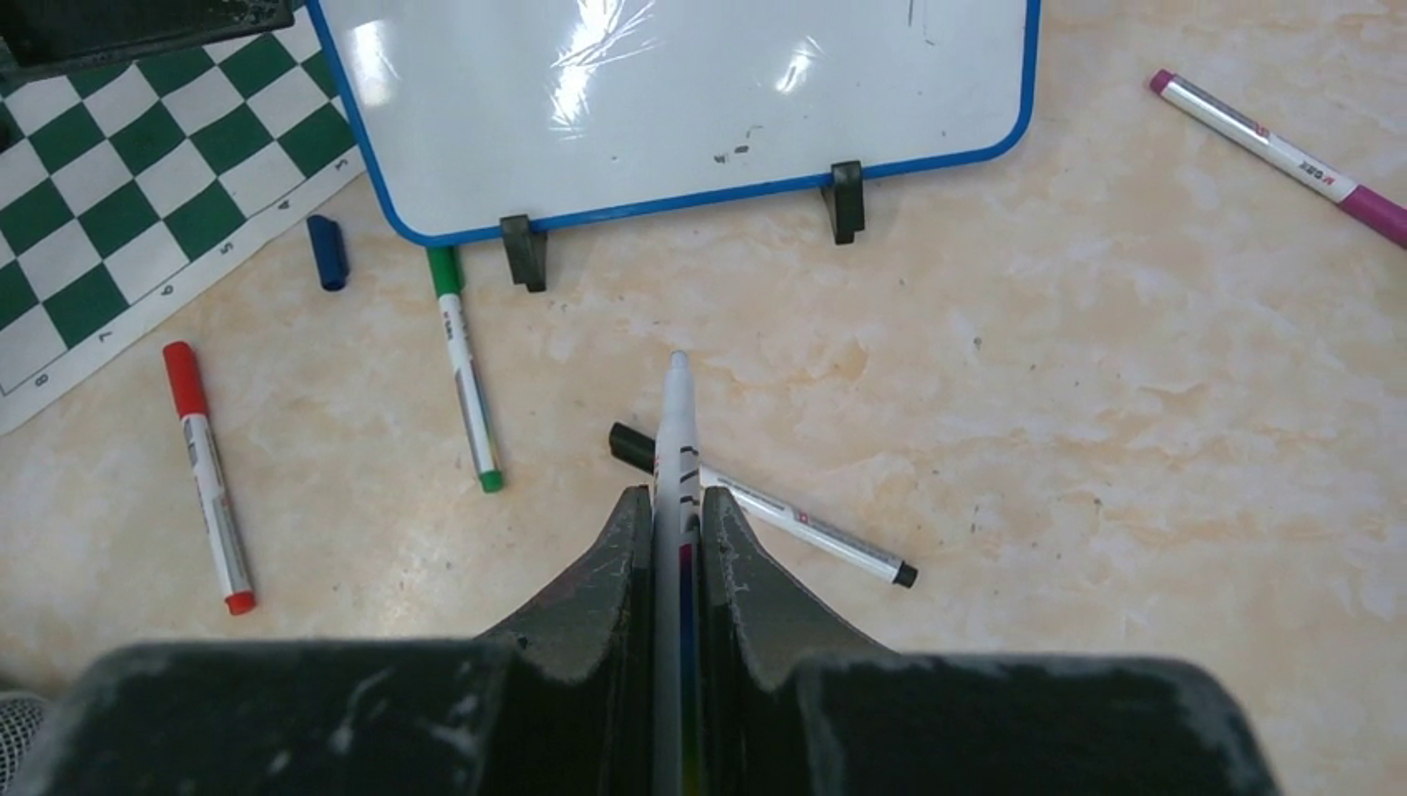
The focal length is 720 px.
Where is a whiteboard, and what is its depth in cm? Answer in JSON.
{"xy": [569, 111], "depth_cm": 31.4}
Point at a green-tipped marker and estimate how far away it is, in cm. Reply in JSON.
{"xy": [442, 256], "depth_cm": 35.2}
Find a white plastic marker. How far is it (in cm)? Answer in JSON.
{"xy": [183, 372], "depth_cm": 34.7}
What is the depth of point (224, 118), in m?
0.404
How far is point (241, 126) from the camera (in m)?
0.401
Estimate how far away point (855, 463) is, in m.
0.312
